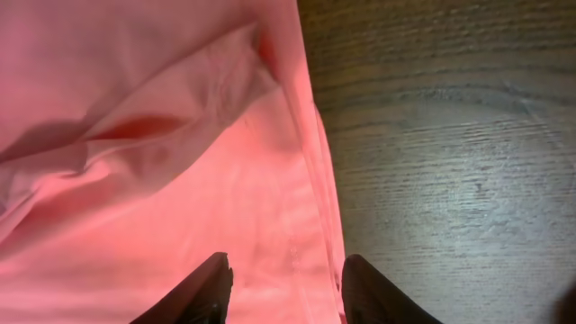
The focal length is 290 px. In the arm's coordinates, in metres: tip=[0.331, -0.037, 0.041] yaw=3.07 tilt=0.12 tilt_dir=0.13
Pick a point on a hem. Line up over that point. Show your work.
Hem: at (311, 207)
Where the gripper would land: (298, 188)
Gap right in the picture ≈ 0.007 m
Gap up in the picture ≈ -0.011 m
Picture right, in the arm's axes = (cos(yaw), sin(yaw)) = (cos(3.07), sin(3.07)) = (-0.997, 0.072)
Picture up, in the arm's axes = (-sin(yaw), cos(yaw)) = (-0.072, -0.997)
Move = gap right × picture right + gap up × picture up = 0.007 × (-0.997, 0.072) + (-0.011) × (-0.072, -0.997) = (-0.006, 0.011) m
Goal = tip + move = (0.331, -0.037) + (-0.006, 0.011) = (0.325, -0.026) m
Length of the move = √((-0.006)² + 0.011²) = 0.013 m
Lined up already (within 0.02 m)? 0.013 < 0.02, so yes
